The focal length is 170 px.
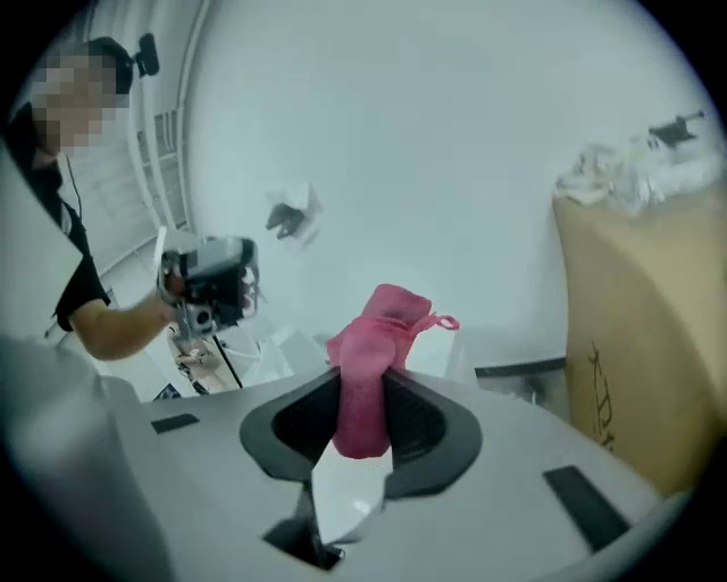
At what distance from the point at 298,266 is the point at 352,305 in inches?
12.73

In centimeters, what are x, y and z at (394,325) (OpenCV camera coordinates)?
(2.0, 2.3, 10.5)

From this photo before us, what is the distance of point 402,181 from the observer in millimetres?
391

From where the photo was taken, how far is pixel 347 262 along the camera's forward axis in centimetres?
63.1

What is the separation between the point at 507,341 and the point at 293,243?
36.78 inches

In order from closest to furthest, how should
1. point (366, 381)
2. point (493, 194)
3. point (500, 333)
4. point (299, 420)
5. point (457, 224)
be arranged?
point (299, 420) < point (366, 381) < point (493, 194) < point (457, 224) < point (500, 333)

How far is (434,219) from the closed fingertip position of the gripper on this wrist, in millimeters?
429

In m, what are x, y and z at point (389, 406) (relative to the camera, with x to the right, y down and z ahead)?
(0.015, 0.067, 0.086)

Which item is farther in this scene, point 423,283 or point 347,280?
point 347,280

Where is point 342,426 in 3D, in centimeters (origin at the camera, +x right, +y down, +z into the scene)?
(-1.2, 8.2, 8.6)

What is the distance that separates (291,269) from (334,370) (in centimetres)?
83.3

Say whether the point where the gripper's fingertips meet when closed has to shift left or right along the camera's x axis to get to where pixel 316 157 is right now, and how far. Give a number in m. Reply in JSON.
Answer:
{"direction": "left", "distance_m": 0.140}

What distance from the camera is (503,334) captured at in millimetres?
481

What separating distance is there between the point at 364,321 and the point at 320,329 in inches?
38.28

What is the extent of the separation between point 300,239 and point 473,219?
2.049ft

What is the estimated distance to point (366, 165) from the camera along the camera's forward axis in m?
0.406

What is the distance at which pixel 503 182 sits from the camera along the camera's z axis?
0.278m

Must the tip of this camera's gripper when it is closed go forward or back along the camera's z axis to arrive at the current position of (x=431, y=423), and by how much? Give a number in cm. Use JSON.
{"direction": "back", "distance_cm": 5.2}

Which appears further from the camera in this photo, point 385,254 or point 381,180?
point 385,254

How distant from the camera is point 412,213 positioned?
42.7 cm

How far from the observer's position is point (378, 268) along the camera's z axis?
0.580m

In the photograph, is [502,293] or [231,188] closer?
[502,293]

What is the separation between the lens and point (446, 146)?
29.5cm

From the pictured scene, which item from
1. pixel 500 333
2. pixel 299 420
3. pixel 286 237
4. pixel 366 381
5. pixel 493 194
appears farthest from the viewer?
pixel 286 237

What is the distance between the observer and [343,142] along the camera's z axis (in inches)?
15.39

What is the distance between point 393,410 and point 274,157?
2.616 ft

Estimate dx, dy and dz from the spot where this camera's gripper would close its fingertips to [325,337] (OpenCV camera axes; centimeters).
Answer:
(-23.0, 24.8, 93.6)
